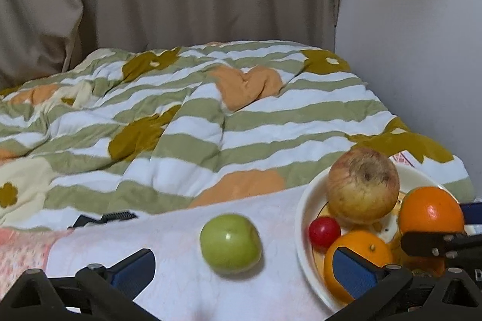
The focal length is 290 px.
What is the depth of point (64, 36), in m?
0.846
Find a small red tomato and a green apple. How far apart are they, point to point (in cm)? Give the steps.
Small red tomato: pixel (323, 231), depth ≈ 23.8 cm
Green apple: pixel (230, 245), depth ≈ 22.3 cm
Gap across the image ≈ 8.0 cm
Depth gap = 23.8 − 22.3 = 1.5 cm
Distance = √(gap across the image² + depth gap²) = √(8.0² + 1.5²) = 8.1 cm
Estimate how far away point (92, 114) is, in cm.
70.3
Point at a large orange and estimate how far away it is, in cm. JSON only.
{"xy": [429, 209], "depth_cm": 18.4}
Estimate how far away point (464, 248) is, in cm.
12.1
